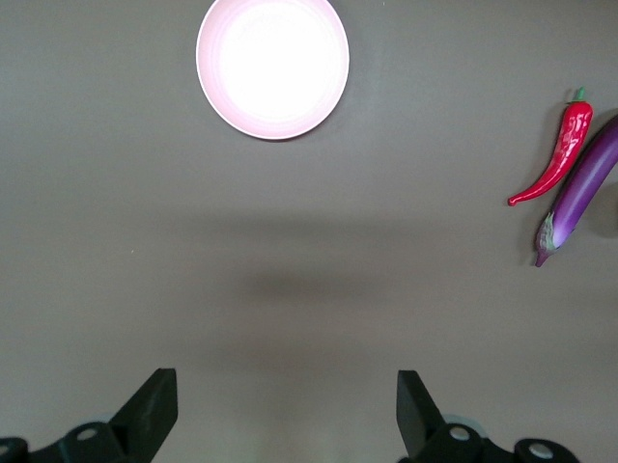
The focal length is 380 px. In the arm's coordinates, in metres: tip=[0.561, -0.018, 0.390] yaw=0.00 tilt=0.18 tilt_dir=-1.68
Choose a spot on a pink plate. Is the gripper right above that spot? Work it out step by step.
Pink plate: pixel (273, 57)
Spot straight below the gripper: (309, 207)
Gap right in the picture ≈ -0.044 m
Gap up in the picture ≈ 0.205 m
Picture right, in the arm's axes = (cos(yaw), sin(yaw)) = (cos(0.00), sin(0.00)) = (1.000, 0.000)
Picture up, in the arm's axes = (-sin(yaw), cos(yaw)) = (0.000, 1.000)
Move = gap right × picture right + gap up × picture up = -0.044 × (1.000, 0.000) + 0.205 × (0.000, 1.000) = (-0.044, 0.205) m
Target = tip + move = (0.561, -0.018) + (-0.044, 0.205) = (0.517, 0.187) m
Length of the move = √((-0.044)² + 0.205²) = 0.210 m
Lined up (within 0.02 m)? 0.210 ≥ 0.02, so no
